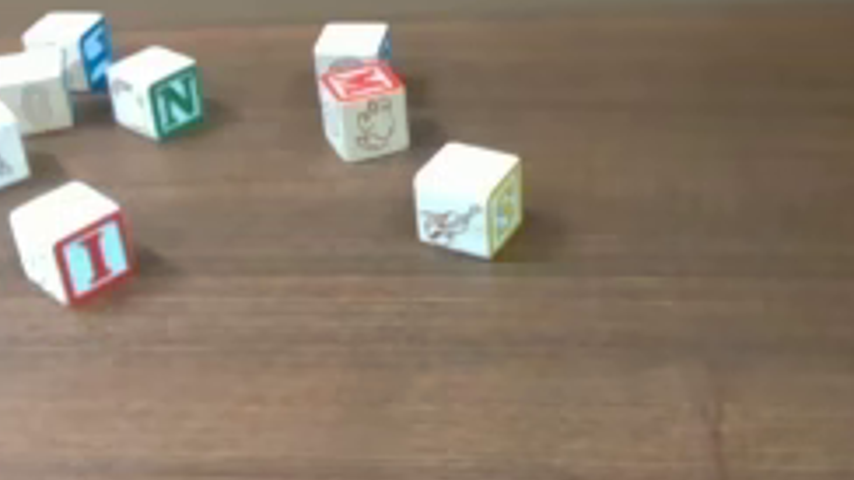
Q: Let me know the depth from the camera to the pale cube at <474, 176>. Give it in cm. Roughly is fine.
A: 42 centimeters.
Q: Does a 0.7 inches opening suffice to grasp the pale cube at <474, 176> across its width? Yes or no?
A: No.
